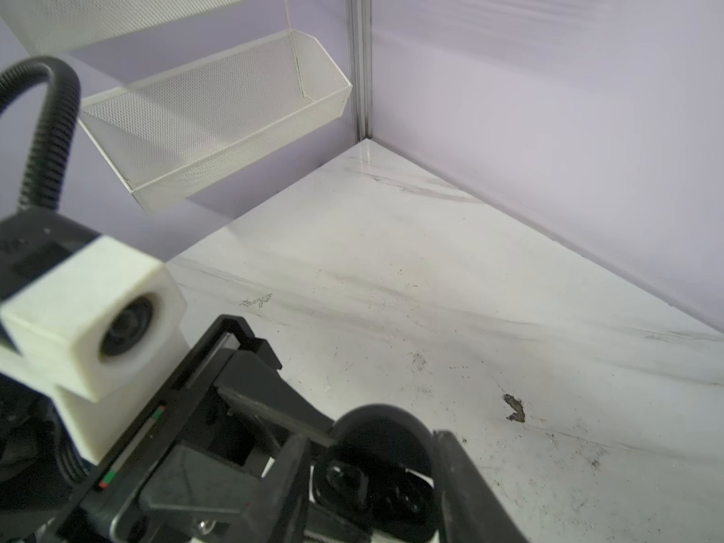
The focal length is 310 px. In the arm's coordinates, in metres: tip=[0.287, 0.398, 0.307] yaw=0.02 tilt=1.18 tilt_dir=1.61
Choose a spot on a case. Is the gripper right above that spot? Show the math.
Case: at (381, 487)
Going straight down, the gripper lands at: (371, 464)
Offset right in the picture ≈ 0.003 m
Offset up in the picture ≈ -0.005 m
Picture right, in the arm's axes = (cos(yaw), sin(yaw)) = (cos(0.02), sin(0.02)) = (1.000, 0.020)
Picture up, in the arm's axes = (-sin(yaw), cos(yaw)) = (-0.020, 1.000)
Move = offset right × picture right + offset up × picture up = 0.003 × (1.000, 0.020) + (-0.005) × (-0.020, 1.000) = (0.003, -0.005) m
New position = tip + move = (0.287, 0.398) + (0.003, -0.005) = (0.290, 0.393) m
Distance to move = √(0.003² + (-0.005)²) = 0.006 m
Lined up (within 0.02 m)? 0.006 < 0.02, so yes
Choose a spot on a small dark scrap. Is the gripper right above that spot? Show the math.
Small dark scrap: at (515, 406)
Going straight down, the gripper lands at: (371, 464)
Offset right in the picture ≈ 0.163 m
Offset up in the picture ≈ 0.111 m
Picture right, in the arm's axes = (cos(yaw), sin(yaw)) = (cos(0.02), sin(0.02)) = (1.000, 0.020)
Picture up, in the arm's axes = (-sin(yaw), cos(yaw)) = (-0.020, 1.000)
Move = offset right × picture right + offset up × picture up = 0.163 × (1.000, 0.020) + 0.111 × (-0.020, 1.000) = (0.161, 0.114) m
New position = tip + move = (0.287, 0.398) + (0.161, 0.114) = (0.448, 0.512) m
Distance to move = √(0.161² + 0.114²) = 0.197 m
Lined up (within 0.02 m)? 0.197 ≥ 0.02, so no
